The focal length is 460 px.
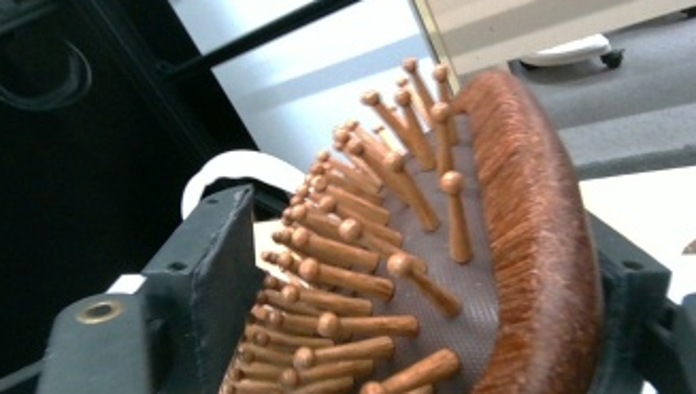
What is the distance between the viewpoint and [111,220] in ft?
4.51

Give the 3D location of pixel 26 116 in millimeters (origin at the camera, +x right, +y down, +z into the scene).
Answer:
(-856, -216, 1213)

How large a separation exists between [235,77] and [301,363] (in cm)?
159.7

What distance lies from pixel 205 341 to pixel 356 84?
4.563 ft

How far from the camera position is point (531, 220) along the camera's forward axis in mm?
70

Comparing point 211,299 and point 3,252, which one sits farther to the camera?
point 3,252

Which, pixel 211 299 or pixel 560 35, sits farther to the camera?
pixel 560 35

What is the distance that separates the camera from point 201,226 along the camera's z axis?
9.3 cm

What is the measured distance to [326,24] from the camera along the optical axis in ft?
4.37

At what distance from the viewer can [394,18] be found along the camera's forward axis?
125.4cm

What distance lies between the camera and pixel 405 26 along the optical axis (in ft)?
4.13

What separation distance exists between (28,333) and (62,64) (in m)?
0.73

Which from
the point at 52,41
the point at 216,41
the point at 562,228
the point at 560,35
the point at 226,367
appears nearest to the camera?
the point at 562,228

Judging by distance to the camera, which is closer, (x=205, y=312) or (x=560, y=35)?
(x=205, y=312)

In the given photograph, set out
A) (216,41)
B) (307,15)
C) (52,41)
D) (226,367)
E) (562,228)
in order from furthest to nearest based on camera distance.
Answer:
(216,41)
(52,41)
(307,15)
(226,367)
(562,228)

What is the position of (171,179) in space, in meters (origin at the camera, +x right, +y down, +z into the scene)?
(-0.574, -0.056, 1.496)

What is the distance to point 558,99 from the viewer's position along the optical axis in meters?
1.56

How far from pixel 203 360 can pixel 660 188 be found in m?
0.31

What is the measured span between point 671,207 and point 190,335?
0.30 metres

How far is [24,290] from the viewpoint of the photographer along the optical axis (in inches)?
47.33

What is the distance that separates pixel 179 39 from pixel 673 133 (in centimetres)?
134.0

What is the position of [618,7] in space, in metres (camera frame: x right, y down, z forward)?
(0.634, -0.445, 1.077)

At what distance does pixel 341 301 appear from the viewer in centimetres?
9.4
